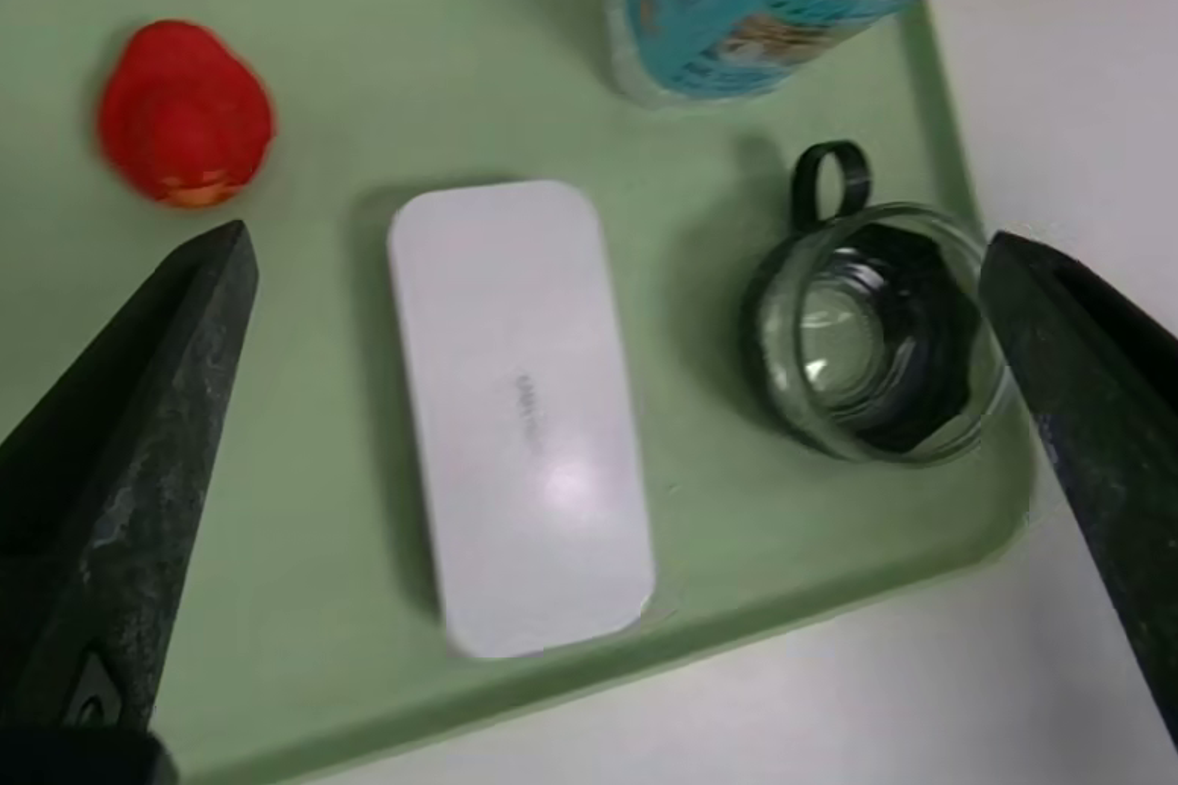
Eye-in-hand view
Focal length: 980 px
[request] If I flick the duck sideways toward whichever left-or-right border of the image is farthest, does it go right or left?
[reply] Right
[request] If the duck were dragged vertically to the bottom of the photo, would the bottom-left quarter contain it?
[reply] Yes
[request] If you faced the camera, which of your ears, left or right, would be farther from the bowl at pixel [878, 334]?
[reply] Right
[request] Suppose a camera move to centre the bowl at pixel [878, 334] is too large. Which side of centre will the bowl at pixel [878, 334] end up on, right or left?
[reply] Left
